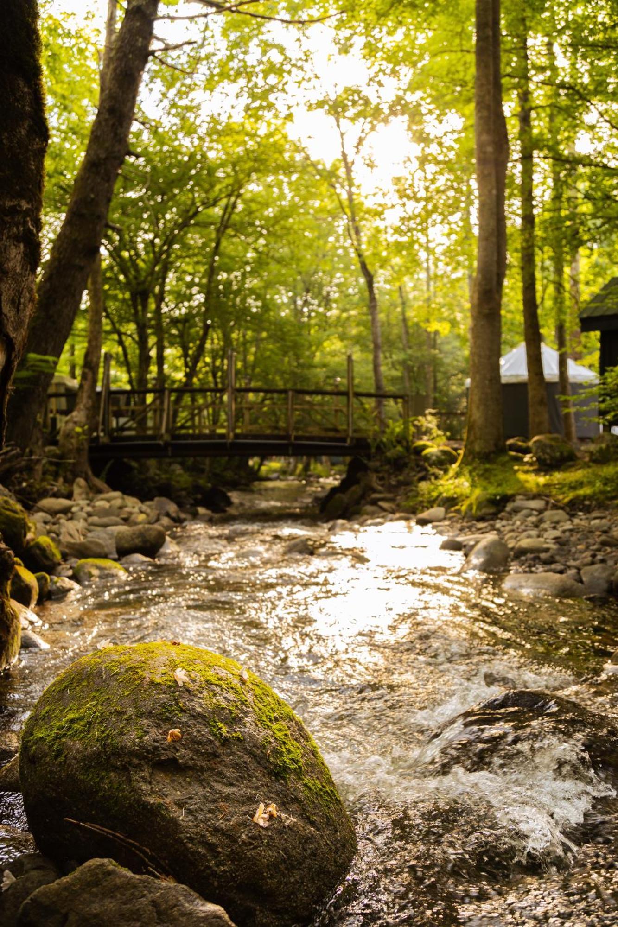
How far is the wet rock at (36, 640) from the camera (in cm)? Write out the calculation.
Endpoints: (20, 643), (49, 645)
Real span: about 21.8 cm
Span in the image = sqrt((49 - 20)^2 + (645 - 643)^2) = 29 px
Focal length: about 720 px
Distance = focal length * real span / span in the image = 720 * 21.8 / 29 = 541.2 cm
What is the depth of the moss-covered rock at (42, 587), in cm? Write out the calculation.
Endpoints: (42, 572), (44, 601)
Real span: about 29.5 cm
Span in the image = sqrt((44 - 42)^2 + (601 - 572)^2) = 29 px
Distance = focal length * real span / span in the image = 720 * 29.5 / 29 = 732.4 cm
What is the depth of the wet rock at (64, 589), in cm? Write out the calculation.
Endpoints: (48, 588), (80, 588)
Real span: about 33.7 cm
Span in the image = 80 - 48 = 32 px
Distance = focal length * real span / span in the image = 720 * 33.7 / 32 = 758.3 cm
